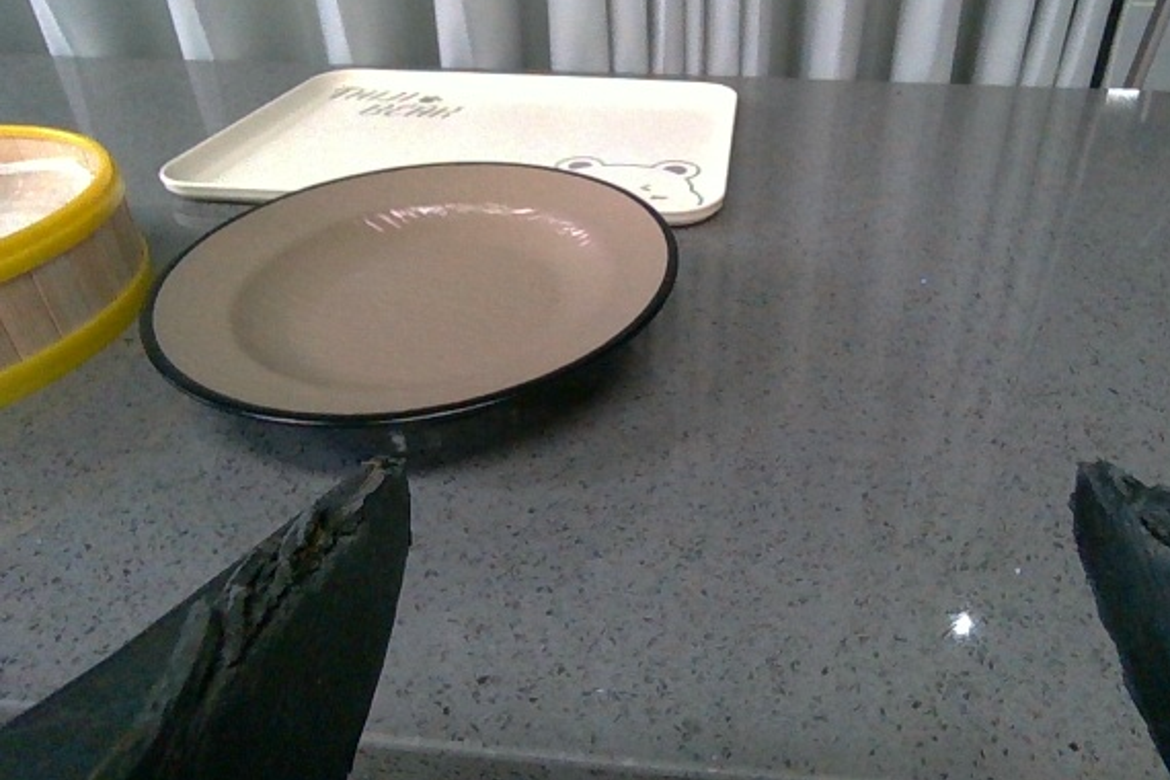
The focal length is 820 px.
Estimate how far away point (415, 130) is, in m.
0.65
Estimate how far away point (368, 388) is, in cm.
33.0
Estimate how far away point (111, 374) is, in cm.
37.0
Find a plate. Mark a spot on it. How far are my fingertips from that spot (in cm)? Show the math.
Where the fingertips would meet: pixel (721, 483), depth ≈ 10.0 cm
Plate: pixel (407, 294), depth ≈ 39.2 cm
Forward = object depth - fingertip depth = 39.2 - 10.0 = 29.2 cm
Right of the fingertips ≈ -12.8 cm
Down from the fingertips ≈ -2.5 cm
Distance = √(forward² + right² + down²) = √(29.2² + (-12.8)² + (-2.5)²) = 32.0 cm
